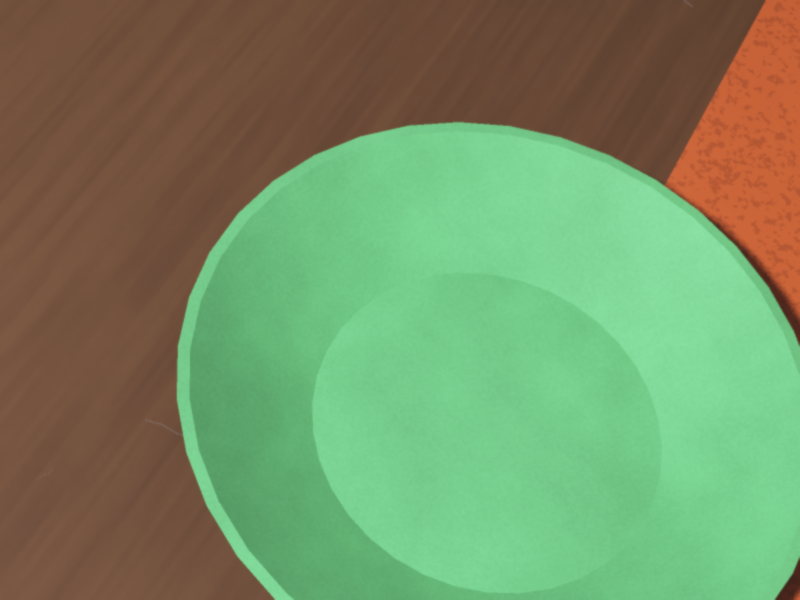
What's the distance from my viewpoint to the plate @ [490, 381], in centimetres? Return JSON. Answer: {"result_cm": 46.8}
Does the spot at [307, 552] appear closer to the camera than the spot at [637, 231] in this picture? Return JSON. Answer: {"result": true}
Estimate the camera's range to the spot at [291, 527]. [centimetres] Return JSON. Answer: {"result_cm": 42.5}
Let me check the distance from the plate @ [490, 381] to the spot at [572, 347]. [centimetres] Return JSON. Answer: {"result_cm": 2.6}
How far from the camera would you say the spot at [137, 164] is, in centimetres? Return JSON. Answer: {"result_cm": 48.9}
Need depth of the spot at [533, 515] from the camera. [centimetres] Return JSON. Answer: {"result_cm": 44.9}
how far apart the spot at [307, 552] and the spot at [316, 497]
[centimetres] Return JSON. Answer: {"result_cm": 2.0}
